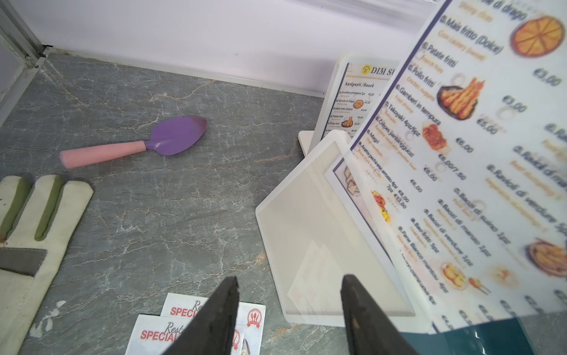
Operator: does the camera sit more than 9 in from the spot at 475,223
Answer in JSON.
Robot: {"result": false}
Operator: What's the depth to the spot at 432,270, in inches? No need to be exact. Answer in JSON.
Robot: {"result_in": 6}
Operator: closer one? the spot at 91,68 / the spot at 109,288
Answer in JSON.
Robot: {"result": "spot at 109,288"}
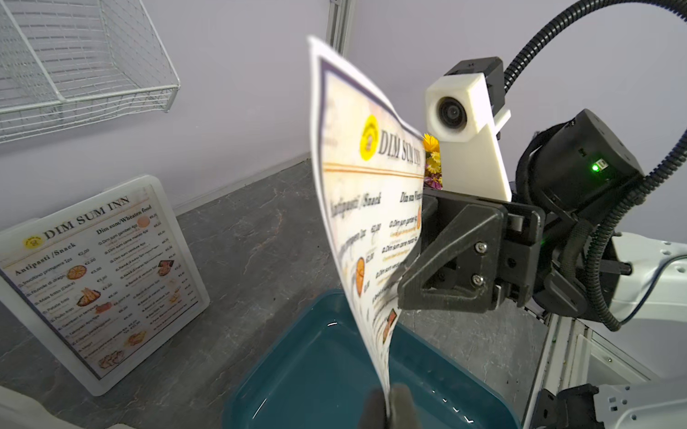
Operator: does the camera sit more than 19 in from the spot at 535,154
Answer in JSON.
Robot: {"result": false}
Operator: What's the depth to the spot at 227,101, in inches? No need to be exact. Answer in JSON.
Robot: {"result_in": 27}
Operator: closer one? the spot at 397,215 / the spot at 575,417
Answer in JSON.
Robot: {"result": "spot at 397,215"}
